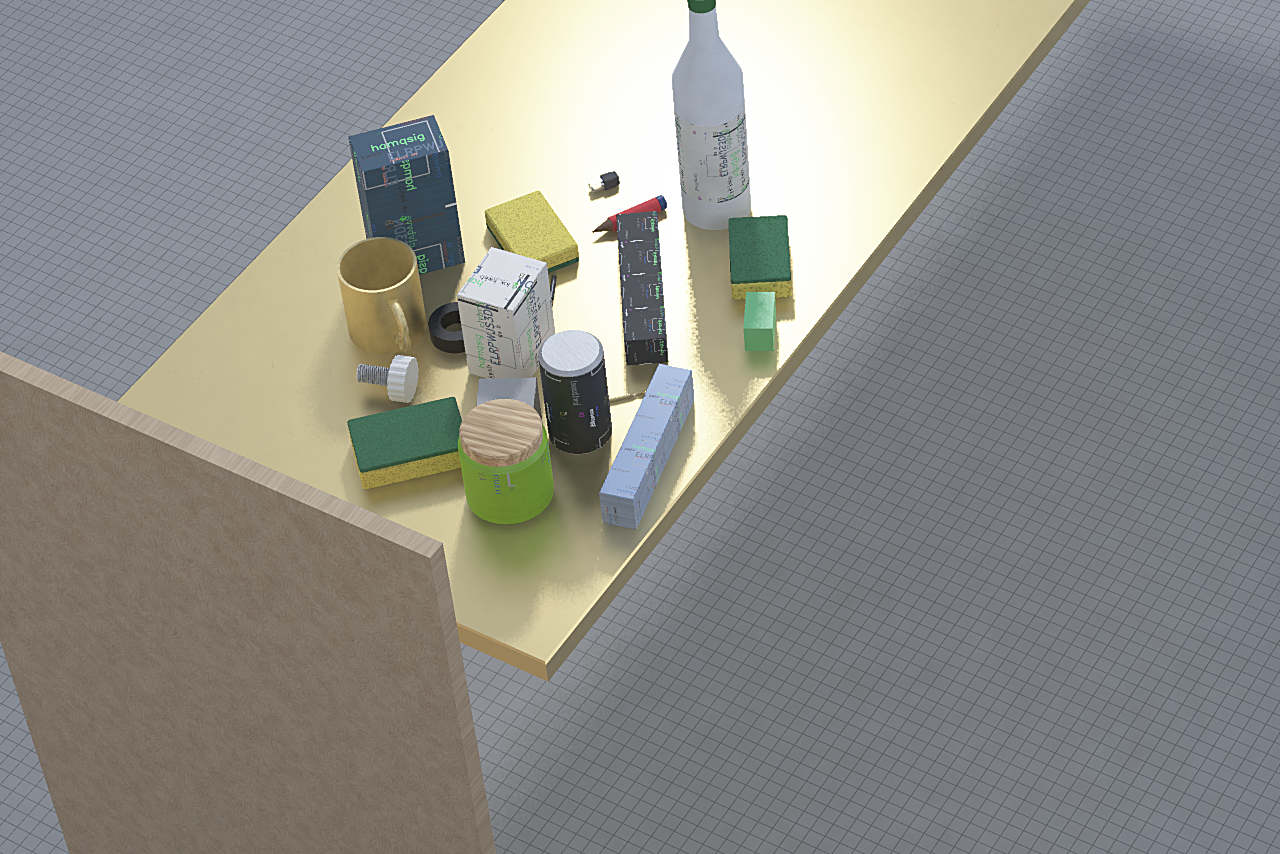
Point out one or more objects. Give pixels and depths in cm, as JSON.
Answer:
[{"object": "box", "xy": [642, 288], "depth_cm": 354.1}]

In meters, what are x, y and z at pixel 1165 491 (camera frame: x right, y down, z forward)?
(0.702, 0.086, 4.490)

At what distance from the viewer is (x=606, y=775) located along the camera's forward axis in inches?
166.45

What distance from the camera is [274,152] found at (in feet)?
16.705

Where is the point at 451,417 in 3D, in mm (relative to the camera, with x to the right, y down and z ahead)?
(-193, -10, 3438)

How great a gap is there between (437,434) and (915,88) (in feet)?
2.435

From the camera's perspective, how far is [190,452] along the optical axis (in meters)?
3.043

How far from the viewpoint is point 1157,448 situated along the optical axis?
4545mm

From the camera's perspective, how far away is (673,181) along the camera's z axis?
3708mm

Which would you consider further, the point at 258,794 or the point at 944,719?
the point at 944,719

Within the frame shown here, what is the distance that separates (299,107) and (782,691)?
4.550 feet

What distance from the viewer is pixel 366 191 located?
3.528 m

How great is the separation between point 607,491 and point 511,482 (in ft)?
0.314

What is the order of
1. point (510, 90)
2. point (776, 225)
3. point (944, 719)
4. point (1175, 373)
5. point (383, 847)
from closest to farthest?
point (383, 847)
point (776, 225)
point (510, 90)
point (944, 719)
point (1175, 373)

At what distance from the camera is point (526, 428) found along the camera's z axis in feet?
10.908

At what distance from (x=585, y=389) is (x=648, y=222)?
0.315 meters

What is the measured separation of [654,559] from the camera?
447.2 centimetres

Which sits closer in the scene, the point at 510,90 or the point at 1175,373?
the point at 510,90
